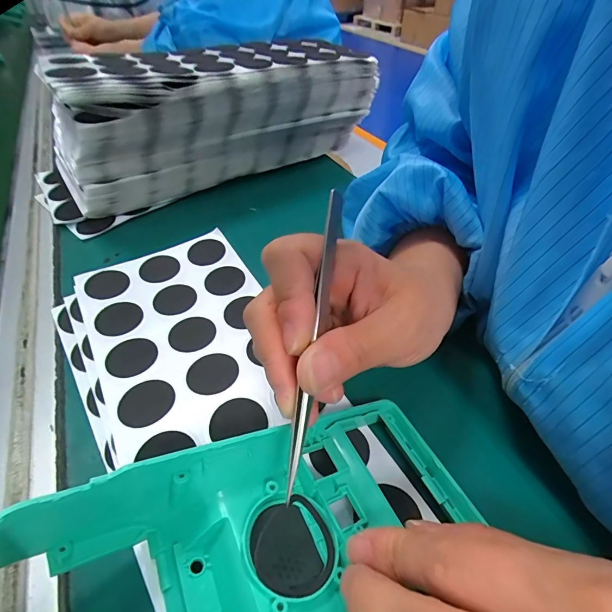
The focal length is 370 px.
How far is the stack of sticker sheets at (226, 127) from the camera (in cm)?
36.9
